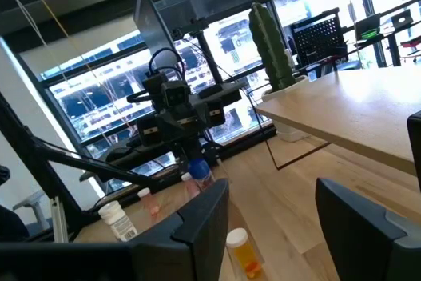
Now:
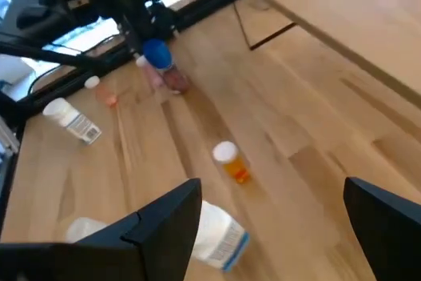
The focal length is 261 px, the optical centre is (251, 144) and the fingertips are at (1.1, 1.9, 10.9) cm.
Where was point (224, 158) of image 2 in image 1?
[234, 240]
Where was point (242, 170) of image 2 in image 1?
[254, 263]
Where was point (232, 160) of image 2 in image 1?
[241, 243]
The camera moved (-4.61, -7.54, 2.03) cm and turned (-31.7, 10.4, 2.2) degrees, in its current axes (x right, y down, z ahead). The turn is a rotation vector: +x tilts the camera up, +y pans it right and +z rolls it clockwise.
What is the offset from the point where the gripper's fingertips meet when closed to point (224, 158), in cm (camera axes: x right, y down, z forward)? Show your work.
Match in image 1: (234, 240)
Lens distortion: small
Without the rotation = (234, 240) rotated by (31.7, -10.4, -2.2) degrees = (187, 93)
Shift in y = 93 - 158 = -65 px
Pixels from centre = 93 - 144 = -51 px
Depth = (focal length * move down - pixels from centre * move ahead) / shift = (261 * (-7.54) - (-51) * 2.03) / (-65) = (-1967.94 - (-103.53)) / (-65) = -1864.41 / (-65) = 28.7 cm
Right of the camera = (x - centre x) * depth / focal length = (224 - 251) * 28.7 / 261 = -3.0 cm
Down from the camera = (y - centre y) * depth / focal length = (158 - 144) * 28.7 / 261 = 1.5 cm
Offset = (right, down, depth) - fingertips = (-3.0, 1.5, 28.7) - (1.1, 1.9, 10.9) = (-4.1, -0.4, 17.8) cm
Would the fingertips close on that exact spot? no
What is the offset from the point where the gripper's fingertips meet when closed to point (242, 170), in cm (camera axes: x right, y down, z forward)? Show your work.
Match in image 1: (254, 263)
Lens distortion: small
Without the rotation = (254, 263) rotated by (31.7, -10.4, -2.2) degrees = (208, 112)
Shift in y = 112 - 170 = -58 px
Pixels from centre = 112 - 144 = -32 px
Depth = (focal length * move down - pixels from centre * move ahead) / shift = (261 * (-7.54) - (-32) * 2.03) / (-58) = (-1967.94 - (-64.96)) / (-58) = -1902.98 / (-58) = 32.8 cm
Right of the camera = (x - centre x) * depth / focal length = (242 - 251) * 32.8 / 261 = -1.1 cm
Down from the camera = (y - centre y) * depth / focal length = (170 - 144) * 32.8 / 261 = 3.3 cm
Offset = (right, down, depth) - fingertips = (-1.1, 3.3, 32.8) - (1.1, 1.9, 10.9) = (-2.2, 1.4, 21.9) cm
Would the fingertips close on that exact spot? no
